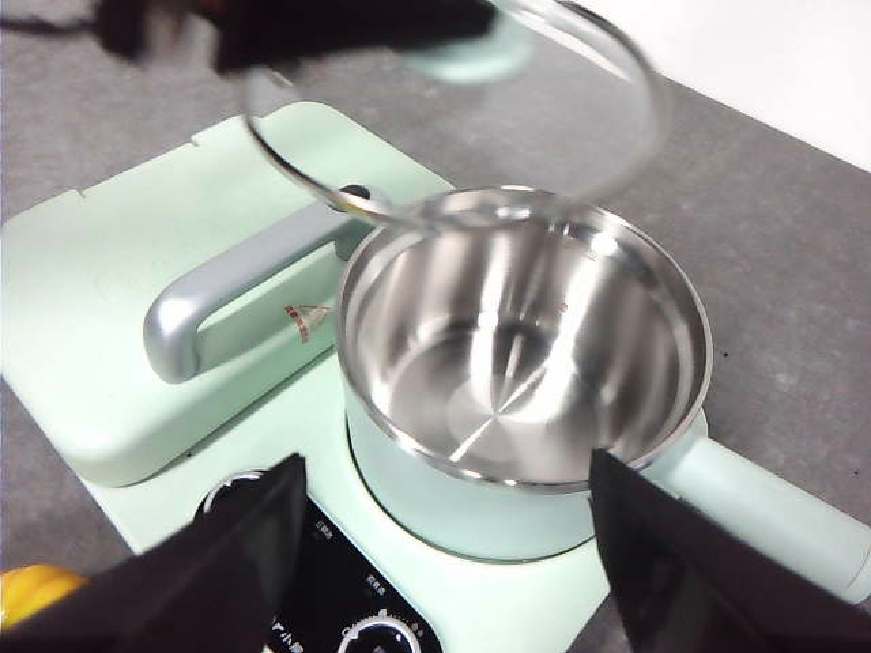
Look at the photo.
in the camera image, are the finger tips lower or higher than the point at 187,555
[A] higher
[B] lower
A
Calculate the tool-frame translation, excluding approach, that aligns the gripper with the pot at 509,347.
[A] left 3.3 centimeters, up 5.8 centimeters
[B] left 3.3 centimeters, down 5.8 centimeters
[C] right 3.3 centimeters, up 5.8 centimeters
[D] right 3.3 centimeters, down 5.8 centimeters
D
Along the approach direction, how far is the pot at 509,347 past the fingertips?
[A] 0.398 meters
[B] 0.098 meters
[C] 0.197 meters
C
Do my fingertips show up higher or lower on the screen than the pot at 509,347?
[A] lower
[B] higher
A
